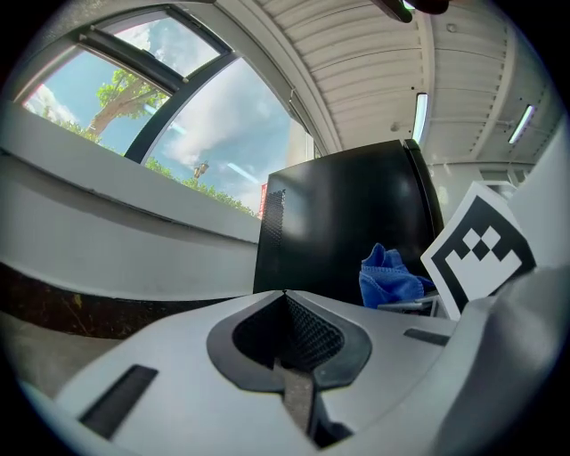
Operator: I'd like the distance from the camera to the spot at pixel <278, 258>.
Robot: Approximately 29.3 cm.
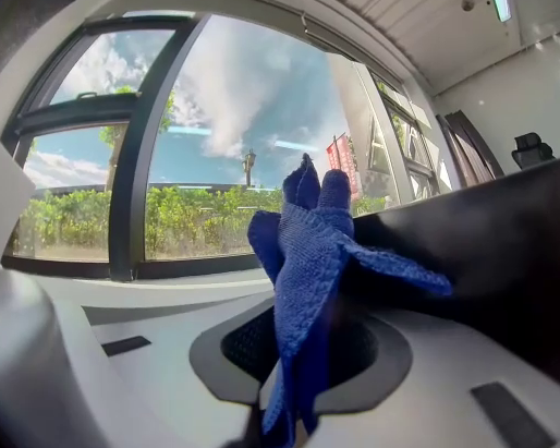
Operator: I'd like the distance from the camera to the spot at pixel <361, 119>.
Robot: Approximately 122.2 cm.
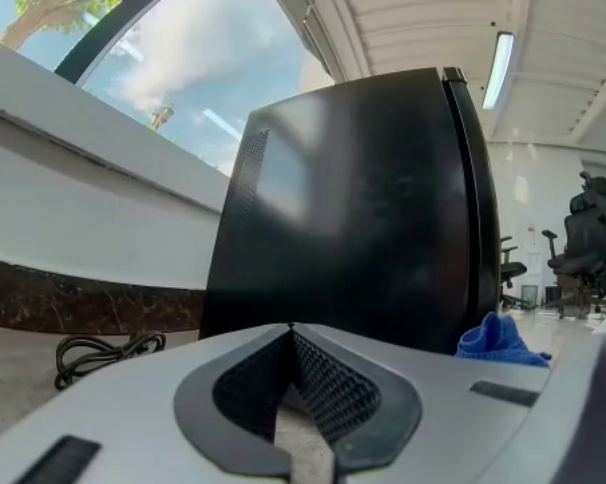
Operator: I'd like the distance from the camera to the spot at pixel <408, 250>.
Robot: Approximately 19.8 cm.
